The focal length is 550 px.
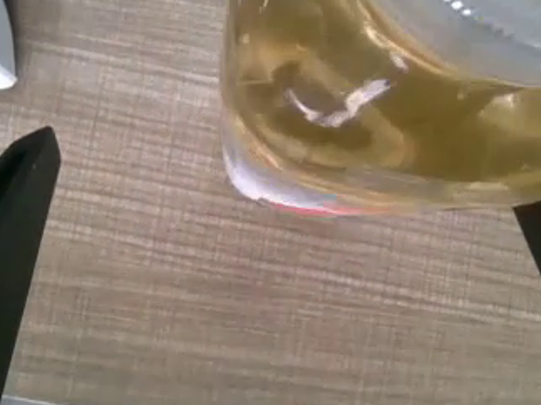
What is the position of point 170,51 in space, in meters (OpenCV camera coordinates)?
(-0.040, -0.060, 0.210)

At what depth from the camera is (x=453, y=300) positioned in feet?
0.72

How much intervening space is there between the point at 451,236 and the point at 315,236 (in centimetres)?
5.3

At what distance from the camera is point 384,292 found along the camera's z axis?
0.22 m

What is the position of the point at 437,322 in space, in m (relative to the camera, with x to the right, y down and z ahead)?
(0.064, 0.046, 0.220)

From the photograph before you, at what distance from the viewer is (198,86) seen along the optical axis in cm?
21.2

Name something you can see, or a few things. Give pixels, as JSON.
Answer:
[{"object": "bottle", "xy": [429, 57]}]

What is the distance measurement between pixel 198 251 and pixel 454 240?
10.0cm

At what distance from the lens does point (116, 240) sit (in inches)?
8.19

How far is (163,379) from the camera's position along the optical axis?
0.21 m

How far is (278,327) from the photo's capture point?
0.21 meters

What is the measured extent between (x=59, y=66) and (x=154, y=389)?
130 mm

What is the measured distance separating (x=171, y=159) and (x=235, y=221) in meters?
0.03

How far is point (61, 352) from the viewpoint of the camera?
0.21 metres

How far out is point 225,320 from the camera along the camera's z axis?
21.2 cm
